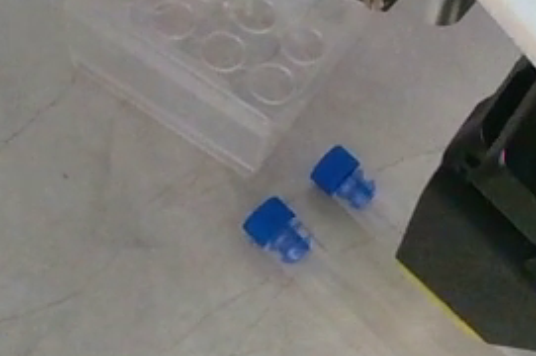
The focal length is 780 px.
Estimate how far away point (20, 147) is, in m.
0.249
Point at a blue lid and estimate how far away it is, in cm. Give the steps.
Location: (337, 163)
Endpoints: (317, 187), (349, 152)
Apparent size = √((349 - 317)² + (187 - 152)²) = 47 px
Real size ≈ 1.6 cm
Distance from the camera = focal length · real size / apparent size = 780 · 1.6 / 47 = 26.6 cm
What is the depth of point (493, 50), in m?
0.317
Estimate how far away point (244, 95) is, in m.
0.243
